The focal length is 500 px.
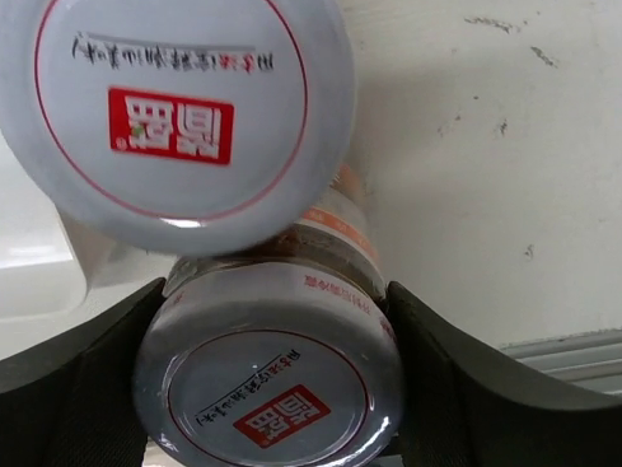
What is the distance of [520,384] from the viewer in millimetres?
75

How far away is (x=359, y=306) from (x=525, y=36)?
11.8 centimetres

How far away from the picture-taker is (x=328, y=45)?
0.251 ft

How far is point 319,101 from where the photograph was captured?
0.263ft

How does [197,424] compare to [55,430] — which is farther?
[197,424]

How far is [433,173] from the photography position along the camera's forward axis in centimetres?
18.9

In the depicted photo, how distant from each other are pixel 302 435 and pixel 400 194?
0.108m

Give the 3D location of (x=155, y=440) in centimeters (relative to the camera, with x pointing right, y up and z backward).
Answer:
(-3.5, -4.7, -11.1)

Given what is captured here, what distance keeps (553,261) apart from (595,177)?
3.8 centimetres

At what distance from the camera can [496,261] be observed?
0.208 m

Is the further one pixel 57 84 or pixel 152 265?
pixel 152 265

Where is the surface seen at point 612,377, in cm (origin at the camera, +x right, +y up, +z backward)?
(14.7, -7.0, -24.4)

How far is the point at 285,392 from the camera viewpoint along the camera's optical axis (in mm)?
105

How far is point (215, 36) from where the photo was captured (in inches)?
2.96

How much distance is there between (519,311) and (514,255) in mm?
30

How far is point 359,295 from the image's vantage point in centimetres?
10.6

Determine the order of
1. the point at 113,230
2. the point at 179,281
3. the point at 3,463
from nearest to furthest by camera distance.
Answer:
1. the point at 3,463
2. the point at 113,230
3. the point at 179,281

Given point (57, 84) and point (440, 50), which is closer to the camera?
point (57, 84)

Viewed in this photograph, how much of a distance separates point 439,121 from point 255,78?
0.116 meters

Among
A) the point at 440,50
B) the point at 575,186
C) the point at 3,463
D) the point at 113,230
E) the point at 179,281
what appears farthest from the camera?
the point at 575,186

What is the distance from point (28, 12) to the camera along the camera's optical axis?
0.073 m

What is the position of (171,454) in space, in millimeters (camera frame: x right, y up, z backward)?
(-32, -51, -112)

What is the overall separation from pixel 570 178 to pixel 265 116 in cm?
15.2
